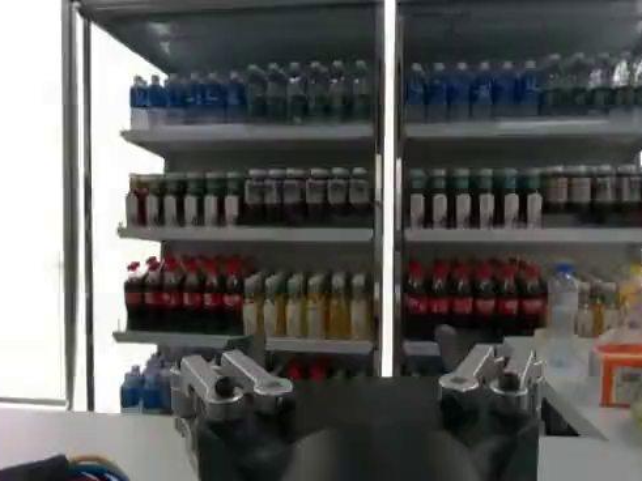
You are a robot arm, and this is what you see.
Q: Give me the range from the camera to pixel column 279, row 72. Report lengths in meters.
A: 1.51 m.
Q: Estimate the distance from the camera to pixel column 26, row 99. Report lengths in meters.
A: 2.30 m.
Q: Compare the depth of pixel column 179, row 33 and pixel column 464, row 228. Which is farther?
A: Pixel column 179, row 33.
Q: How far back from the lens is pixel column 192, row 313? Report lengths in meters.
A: 1.49 m.
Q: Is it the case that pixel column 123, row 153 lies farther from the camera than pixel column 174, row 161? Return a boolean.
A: True
